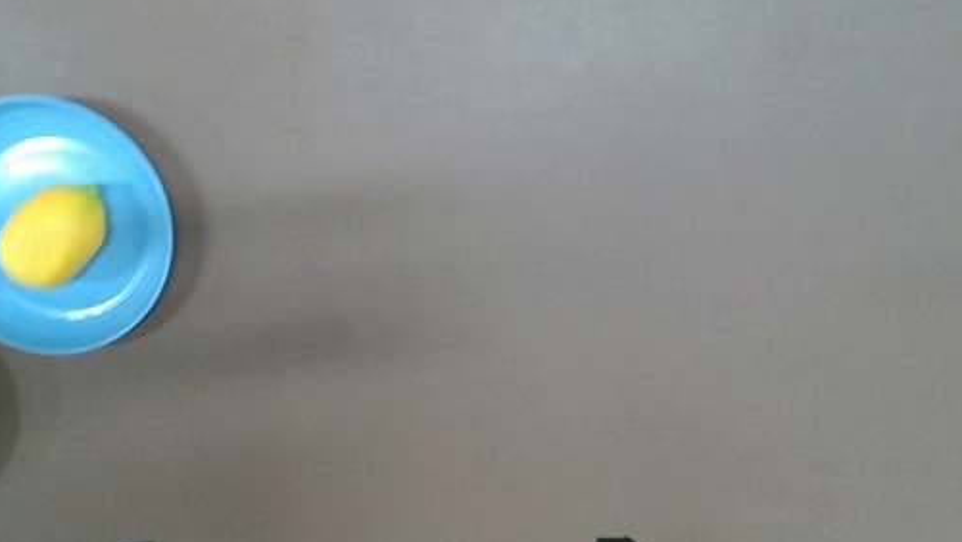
If you resized a life-size image of the lemon to match the actual dimensions of the blue plate at 25,143, would you be enlarging it?
(a) no (b) yes
(b) yes
With the blue plate at 25,143 in the right hand and the lemon in the left, each pinched across its width, which hand has the smaller gap between its fingers, left arm or right arm?
(a) right arm (b) left arm
(b) left arm
